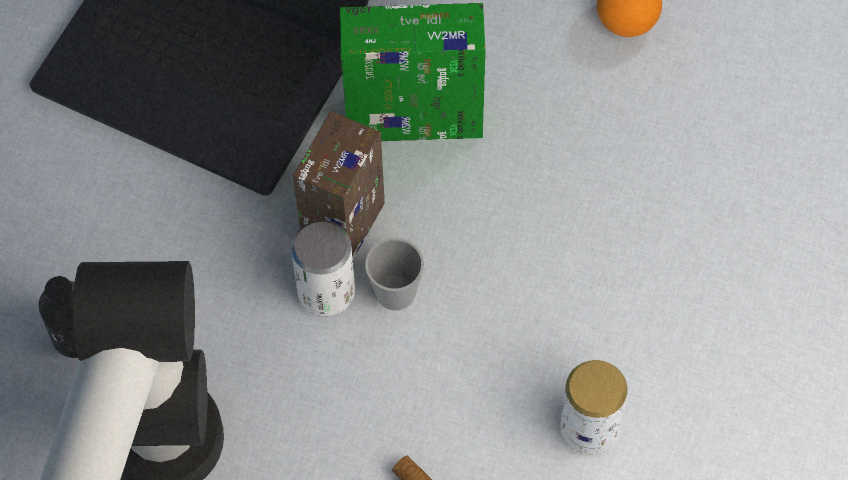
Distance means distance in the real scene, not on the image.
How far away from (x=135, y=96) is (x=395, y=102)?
0.33 metres

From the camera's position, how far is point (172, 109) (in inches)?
102.55

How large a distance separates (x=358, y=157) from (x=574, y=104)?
34.6 centimetres

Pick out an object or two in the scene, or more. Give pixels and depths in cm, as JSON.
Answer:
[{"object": "box", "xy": [415, 69], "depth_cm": 244.7}, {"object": "cup", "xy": [395, 272], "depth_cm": 251.2}]

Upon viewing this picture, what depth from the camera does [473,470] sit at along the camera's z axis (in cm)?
241.7

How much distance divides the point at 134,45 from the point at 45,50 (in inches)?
4.34

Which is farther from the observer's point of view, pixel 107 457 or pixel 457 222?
pixel 457 222

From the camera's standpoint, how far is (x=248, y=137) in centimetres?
258.7

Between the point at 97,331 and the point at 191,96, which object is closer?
the point at 97,331

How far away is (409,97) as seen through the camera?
250.3 centimetres

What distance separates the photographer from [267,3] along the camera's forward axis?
265.6cm

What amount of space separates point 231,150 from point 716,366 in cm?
61.9

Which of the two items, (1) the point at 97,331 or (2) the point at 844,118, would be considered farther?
(2) the point at 844,118

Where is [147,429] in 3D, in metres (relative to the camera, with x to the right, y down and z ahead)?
(-0.288, 0.197, 2.281)

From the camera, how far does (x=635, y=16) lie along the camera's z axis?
2.60 metres

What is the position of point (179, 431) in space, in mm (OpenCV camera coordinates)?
(-255, 200, 2283)

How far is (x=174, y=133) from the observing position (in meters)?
2.59

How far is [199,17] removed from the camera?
2.66m
